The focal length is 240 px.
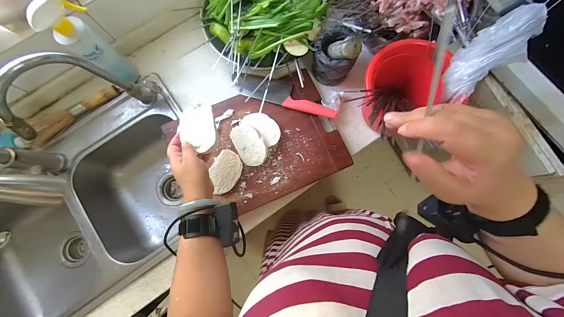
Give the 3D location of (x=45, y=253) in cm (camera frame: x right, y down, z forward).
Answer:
(-75.9, 30.6, 76.4)

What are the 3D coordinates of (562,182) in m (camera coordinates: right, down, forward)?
(0.826, 0.070, 0.699)

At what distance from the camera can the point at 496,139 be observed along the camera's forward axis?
18.3 cm

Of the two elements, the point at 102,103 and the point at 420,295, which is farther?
the point at 102,103

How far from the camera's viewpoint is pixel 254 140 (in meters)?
0.538

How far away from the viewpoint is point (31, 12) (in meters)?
0.419

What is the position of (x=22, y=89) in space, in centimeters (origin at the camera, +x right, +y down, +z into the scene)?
(-62.6, -16.7, 57.3)

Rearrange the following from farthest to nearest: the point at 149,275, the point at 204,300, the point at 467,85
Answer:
the point at 149,275 > the point at 467,85 > the point at 204,300

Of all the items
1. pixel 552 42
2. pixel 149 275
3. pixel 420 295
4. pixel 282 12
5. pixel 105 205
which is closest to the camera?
pixel 420 295

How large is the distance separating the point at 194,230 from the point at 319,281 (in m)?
0.215

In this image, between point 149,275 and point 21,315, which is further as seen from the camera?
point 21,315

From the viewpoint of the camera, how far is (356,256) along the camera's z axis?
0.323m

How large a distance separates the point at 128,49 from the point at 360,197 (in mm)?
1207

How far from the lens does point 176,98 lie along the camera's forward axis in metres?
0.641

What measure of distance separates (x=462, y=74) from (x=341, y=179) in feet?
3.176

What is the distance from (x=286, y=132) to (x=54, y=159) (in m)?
0.582

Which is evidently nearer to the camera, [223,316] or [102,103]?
[223,316]

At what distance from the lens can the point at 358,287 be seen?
0.275m

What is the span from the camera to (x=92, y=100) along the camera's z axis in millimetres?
618

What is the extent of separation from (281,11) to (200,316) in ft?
1.908

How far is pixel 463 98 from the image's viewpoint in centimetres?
46.1

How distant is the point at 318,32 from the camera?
55.7 cm

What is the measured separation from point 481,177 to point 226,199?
1.520ft
